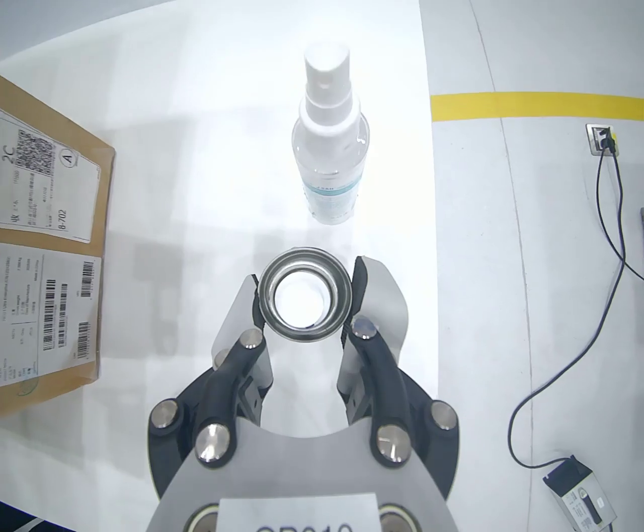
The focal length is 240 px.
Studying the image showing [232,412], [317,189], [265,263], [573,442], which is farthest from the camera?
[573,442]

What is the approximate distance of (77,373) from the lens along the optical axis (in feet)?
0.680

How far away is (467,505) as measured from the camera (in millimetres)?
692

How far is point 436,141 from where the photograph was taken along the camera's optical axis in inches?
29.79

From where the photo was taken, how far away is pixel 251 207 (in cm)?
22.0

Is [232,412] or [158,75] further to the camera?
[158,75]

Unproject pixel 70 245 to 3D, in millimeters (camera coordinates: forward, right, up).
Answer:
(199, -213, 20)

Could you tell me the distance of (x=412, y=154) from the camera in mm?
211

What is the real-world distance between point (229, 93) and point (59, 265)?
21.1 centimetres

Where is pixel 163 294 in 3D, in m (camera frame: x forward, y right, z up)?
(0.223, -0.143, -0.025)

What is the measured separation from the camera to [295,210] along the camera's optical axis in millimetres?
217

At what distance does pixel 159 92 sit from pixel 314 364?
30.2 cm

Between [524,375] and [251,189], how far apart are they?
0.900m

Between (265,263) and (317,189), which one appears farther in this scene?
(265,263)

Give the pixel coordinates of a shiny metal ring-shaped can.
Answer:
[304, 300]

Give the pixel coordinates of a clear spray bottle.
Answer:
(329, 145)

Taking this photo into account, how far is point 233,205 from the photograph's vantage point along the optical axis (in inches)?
8.72

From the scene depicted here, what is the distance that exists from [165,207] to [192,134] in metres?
0.074

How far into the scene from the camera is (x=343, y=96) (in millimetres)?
83
